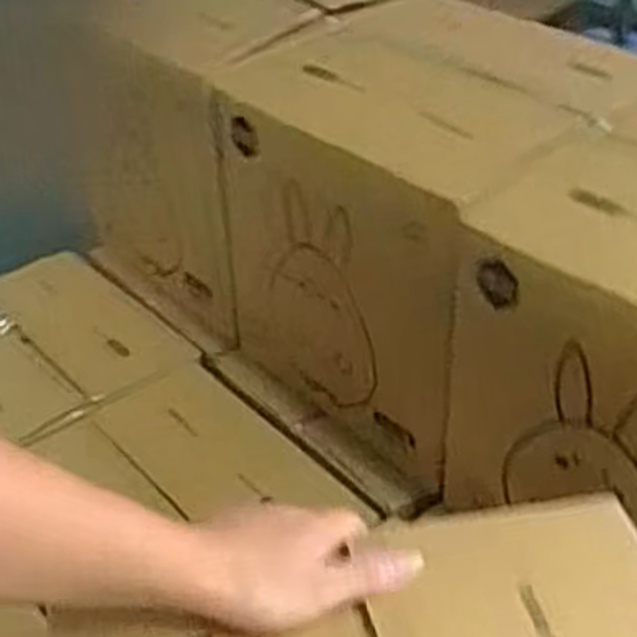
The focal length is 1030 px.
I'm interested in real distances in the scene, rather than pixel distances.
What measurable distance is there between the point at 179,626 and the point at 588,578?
0.740 ft

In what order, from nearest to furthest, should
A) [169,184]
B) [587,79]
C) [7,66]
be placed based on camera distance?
[587,79] → [169,184] → [7,66]

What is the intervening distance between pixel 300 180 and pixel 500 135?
0.697ft

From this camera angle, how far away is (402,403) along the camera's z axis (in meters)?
1.136

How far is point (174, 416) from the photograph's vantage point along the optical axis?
125.5 cm

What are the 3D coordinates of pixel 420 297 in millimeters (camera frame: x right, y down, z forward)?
(96, -19, 1026)

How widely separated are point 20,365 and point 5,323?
0.063 metres

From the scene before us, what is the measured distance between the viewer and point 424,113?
3.345ft

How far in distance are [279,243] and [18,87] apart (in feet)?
1.667

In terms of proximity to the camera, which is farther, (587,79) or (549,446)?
(587,79)

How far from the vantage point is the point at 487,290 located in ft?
3.017

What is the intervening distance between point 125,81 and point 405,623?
2.872 feet

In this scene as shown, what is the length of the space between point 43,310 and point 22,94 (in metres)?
0.301

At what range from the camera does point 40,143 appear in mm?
1434

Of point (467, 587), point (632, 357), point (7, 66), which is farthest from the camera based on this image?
point (7, 66)

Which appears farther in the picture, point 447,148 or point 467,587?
point 447,148

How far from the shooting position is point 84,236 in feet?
4.854

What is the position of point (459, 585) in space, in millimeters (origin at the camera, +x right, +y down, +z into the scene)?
(77, 146, 564)

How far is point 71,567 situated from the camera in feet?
1.503

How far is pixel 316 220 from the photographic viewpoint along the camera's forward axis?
1.097m

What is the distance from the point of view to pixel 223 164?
1195 mm

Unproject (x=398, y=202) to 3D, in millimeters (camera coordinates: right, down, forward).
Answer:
(72, -105, 984)
